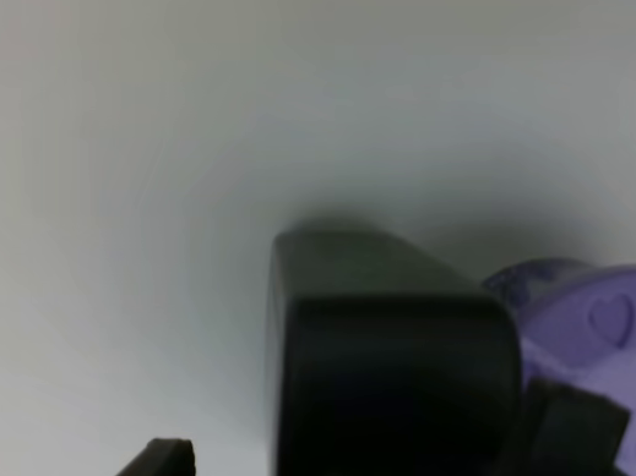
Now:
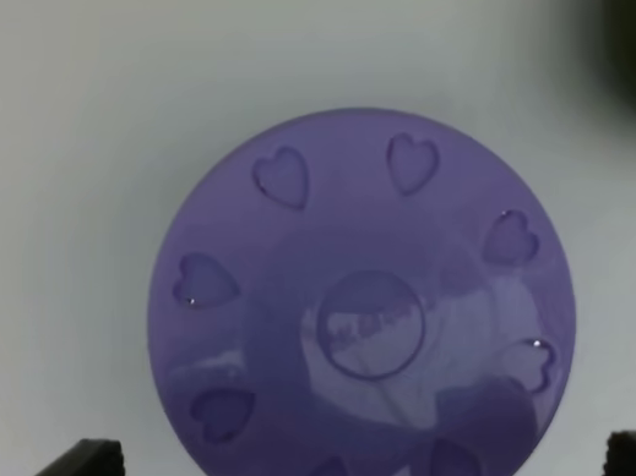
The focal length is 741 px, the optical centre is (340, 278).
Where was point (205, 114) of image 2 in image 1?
[546, 191]
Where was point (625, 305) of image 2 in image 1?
out of view
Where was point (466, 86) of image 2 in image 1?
out of view
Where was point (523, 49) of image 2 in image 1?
out of view
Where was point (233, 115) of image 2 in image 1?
[569, 198]
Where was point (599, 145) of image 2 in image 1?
out of view
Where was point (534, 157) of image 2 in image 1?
out of view
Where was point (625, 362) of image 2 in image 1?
out of view
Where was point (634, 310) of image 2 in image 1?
out of view
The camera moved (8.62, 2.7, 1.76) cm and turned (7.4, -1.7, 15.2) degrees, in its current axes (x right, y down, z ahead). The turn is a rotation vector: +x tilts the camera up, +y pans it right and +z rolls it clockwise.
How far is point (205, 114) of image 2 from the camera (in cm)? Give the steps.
In image 1: (546, 191)
Lens distortion: small
Without the rotation = (546, 191) rotated by (-7.4, 1.7, -15.2) degrees = (550, 232)
Shift in x = 550 − 205 = 345 px
Pixels from centre = 550 − 340 = 210 px
Depth = (focal length × move right − pixels from centre × move ahead) / shift = (741 × 8.62 − 210 × 1.76) / 345 = (6387.42 − 369.6) / 345 = 6017.82 / 345 = 17.4 cm
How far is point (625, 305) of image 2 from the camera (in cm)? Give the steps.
In image 1: out of view, so can't triangulate
Depth ≈ 18.5 cm
